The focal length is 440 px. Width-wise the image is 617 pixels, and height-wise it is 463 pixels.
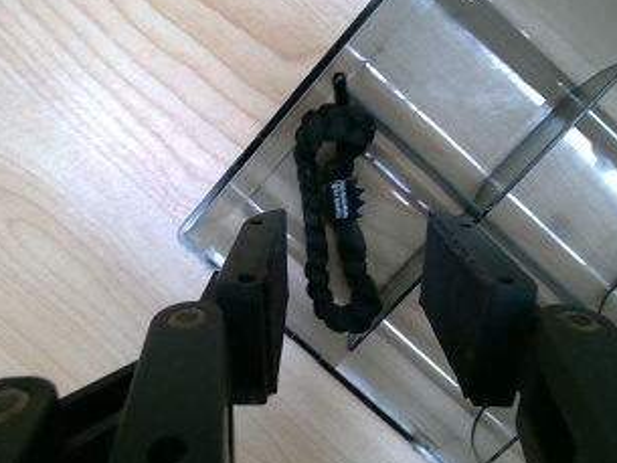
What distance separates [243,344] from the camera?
75 millimetres

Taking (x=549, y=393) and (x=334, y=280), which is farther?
(x=334, y=280)

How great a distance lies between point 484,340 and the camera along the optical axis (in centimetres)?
7.3

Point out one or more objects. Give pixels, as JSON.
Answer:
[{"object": "clear divided tray", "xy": [541, 102]}]

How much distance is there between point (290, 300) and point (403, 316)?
0.141ft

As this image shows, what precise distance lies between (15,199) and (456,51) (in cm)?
17.3

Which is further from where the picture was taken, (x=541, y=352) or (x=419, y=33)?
(x=419, y=33)

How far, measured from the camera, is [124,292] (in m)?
0.174

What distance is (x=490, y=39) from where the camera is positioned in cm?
14.5

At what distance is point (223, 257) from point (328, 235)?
41 mm

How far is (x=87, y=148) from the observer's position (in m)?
0.167

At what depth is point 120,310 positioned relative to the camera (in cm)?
17.5

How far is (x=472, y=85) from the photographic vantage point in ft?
0.484

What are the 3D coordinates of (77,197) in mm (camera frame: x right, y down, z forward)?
(-88, -13, 170)

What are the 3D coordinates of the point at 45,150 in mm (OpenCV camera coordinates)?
(-100, -31, 169)

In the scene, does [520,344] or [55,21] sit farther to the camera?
[55,21]

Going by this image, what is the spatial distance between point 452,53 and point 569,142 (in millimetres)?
50

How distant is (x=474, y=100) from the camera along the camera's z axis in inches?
5.83
